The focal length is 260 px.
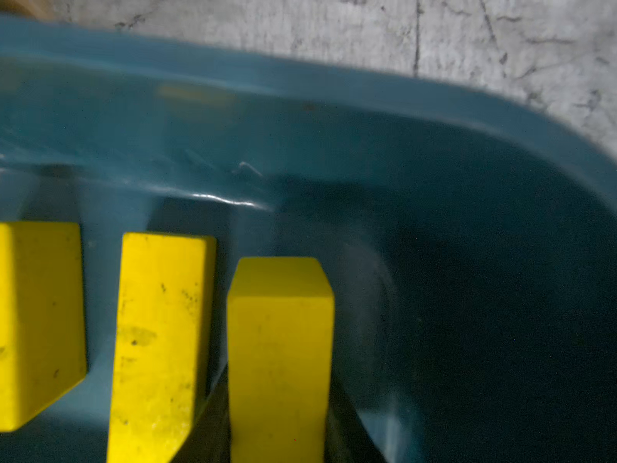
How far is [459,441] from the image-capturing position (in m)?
0.086

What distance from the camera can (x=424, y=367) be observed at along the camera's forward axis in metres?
0.102

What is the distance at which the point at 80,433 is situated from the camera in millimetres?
94

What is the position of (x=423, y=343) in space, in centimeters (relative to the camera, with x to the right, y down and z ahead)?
(4.1, 3.8, 10.2)

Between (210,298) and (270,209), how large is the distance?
3.8 cm

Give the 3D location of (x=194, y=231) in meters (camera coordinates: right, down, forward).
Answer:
(-0.045, 0.000, 0.096)

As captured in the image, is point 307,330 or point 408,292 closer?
point 307,330

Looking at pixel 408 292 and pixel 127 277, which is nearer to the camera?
pixel 127 277

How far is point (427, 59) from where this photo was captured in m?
0.107

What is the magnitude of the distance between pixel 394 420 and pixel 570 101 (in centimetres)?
13.3

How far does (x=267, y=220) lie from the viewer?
0.322 feet

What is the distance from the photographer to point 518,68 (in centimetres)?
11.0

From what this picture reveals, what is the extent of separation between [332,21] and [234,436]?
0.137 m

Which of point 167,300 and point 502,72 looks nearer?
point 167,300

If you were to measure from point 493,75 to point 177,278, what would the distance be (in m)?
0.138

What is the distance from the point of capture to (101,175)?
0.090m

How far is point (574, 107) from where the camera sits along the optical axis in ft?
0.367
